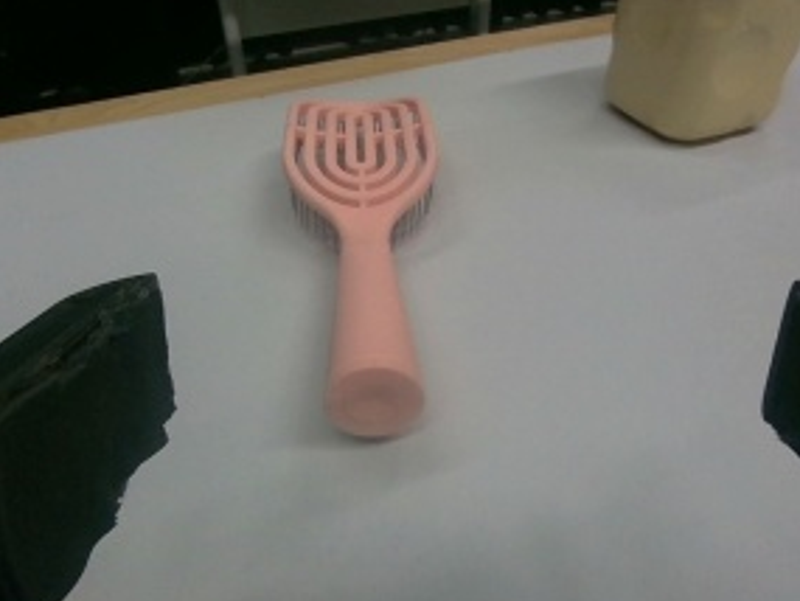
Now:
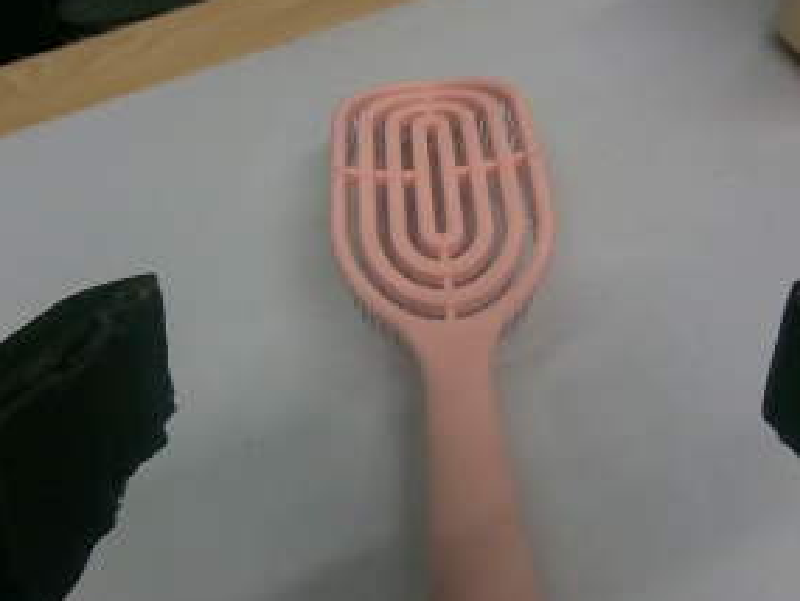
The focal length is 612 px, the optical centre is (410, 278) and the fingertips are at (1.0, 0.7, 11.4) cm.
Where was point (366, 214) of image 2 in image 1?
[309, 153]
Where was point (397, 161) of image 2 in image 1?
[333, 130]
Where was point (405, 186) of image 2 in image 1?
[338, 141]
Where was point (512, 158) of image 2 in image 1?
[413, 127]
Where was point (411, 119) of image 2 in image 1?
[345, 113]
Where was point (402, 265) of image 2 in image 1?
[333, 177]
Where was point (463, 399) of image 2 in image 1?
[368, 244]
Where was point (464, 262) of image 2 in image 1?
[375, 176]
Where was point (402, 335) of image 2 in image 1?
[328, 218]
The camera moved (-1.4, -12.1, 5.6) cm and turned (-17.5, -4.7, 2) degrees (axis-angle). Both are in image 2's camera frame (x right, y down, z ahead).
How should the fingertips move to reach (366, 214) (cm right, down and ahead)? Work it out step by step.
In image 1: (309, 153)
Lens distortion: small
With the camera's turn undone = (309, 153) rotated by (17.5, 4.7, -2) degrees = (343, -56)
Shift in y = -56 - 214 = -270 px
Pixels from centre = -56 - 278 = -334 px
Depth = (focal length * move down - pixels from centre * move ahead) / shift = (612 * (-12.1) - (-334) * 5.6) / (-270) = (-7405.2 - (-1870.4)) / (-270) = -5534.8 / (-270) = 20.5 cm
Right of the camera = (x - centre x) * depth / focal length = (366 - 410) * 20.5 / 612 = -1.5 cm
Down from the camera = (y - centre y) * depth / focal length = (214 - 278) * 20.5 / 612 = -2.1 cm
From the fingertips = (right, down, depth) - fingertips = (-1.5, -2.1, 20.5) - (1.0, 0.7, 11.4) = (-2.5, -2.8, 9.1) cm
Between the fingers? no
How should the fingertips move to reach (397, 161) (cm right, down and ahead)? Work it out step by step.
In image 1: (333, 130)
Lens distortion: small
With the camera's turn undone = (333, 130) rotated by (17.5, 4.7, -2) degrees = (368, -87)
Shift in y = -87 - 161 = -248 px
Pixels from centre = -87 - 278 = -365 px
Depth = (focal length * move down - pixels from centre * move ahead) / shift = (612 * (-12.1) - (-365) * 5.6) / (-248) = (-7405.2 - (-2044)) / (-248) = -5361.2 / (-248) = 21.6 cm
Right of the camera = (x - centre x) * depth / focal length = (397 - 410) * 21.6 / 612 = -0.5 cm
Down from the camera = (y - centre y) * depth / focal length = (161 - 278) * 21.6 / 612 = -4.1 cm
From the fingertips = (right, down, depth) - fingertips = (-0.5, -4.1, 21.6) - (1.0, 0.7, 11.4) = (-1.5, -4.8, 10.2) cm
Between the fingers? no
